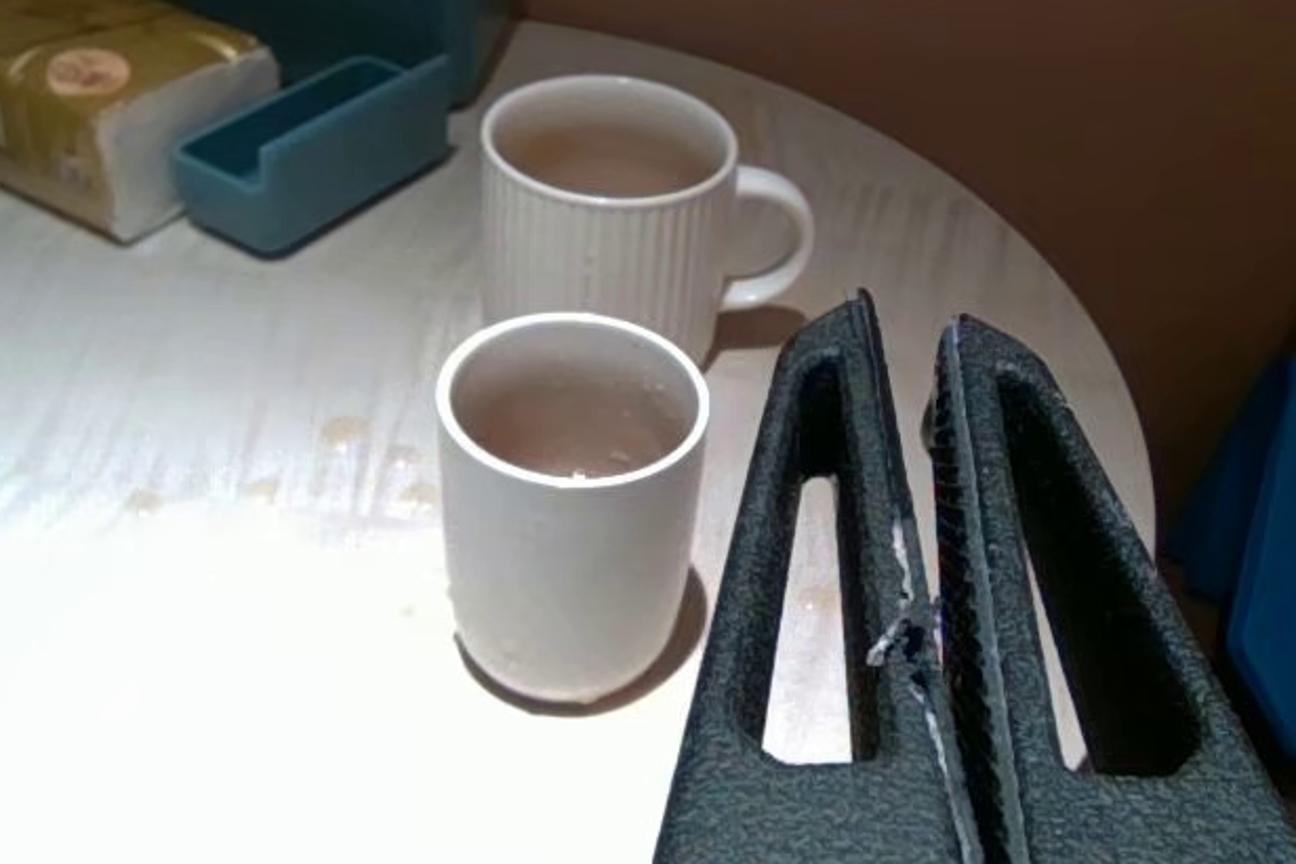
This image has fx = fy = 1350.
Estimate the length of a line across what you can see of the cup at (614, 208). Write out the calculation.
Physical size ≈ 12.9 cm
Opposite edges: (483, 182), (811, 248)
Apparent size = √((811 - 483)² + (248 - 182)²) = 335 px
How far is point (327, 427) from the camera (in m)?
0.497
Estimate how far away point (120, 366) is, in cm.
50.7
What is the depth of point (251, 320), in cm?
53.6
